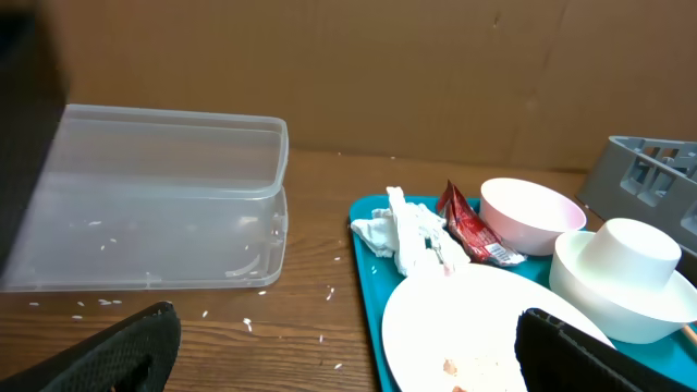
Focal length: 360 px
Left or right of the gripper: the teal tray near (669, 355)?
right

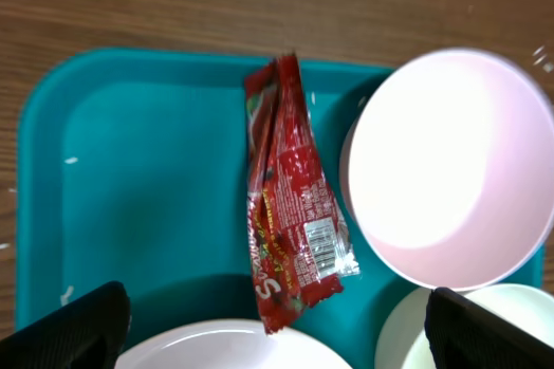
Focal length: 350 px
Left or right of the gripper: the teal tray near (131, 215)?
left

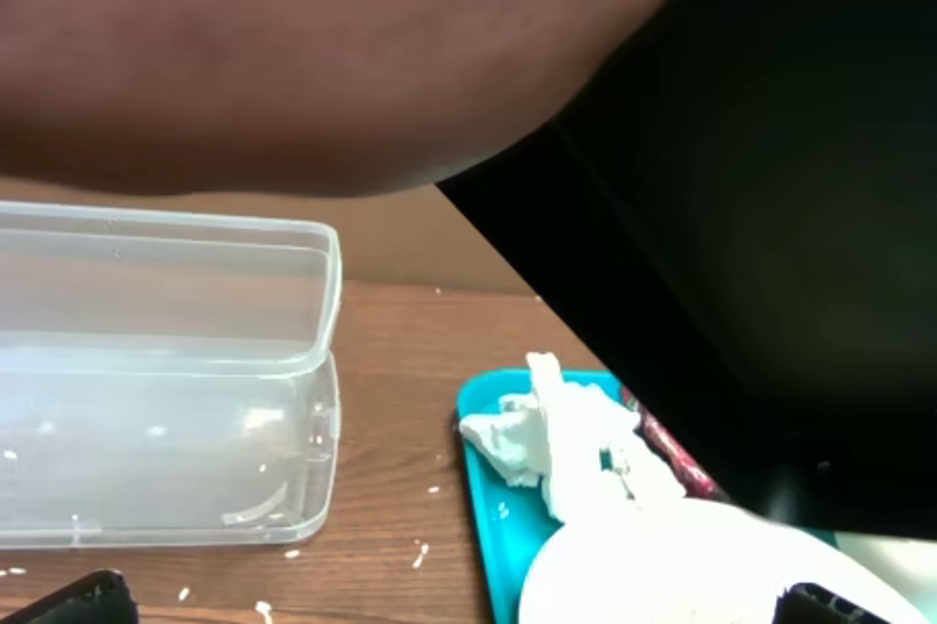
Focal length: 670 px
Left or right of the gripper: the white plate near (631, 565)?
right

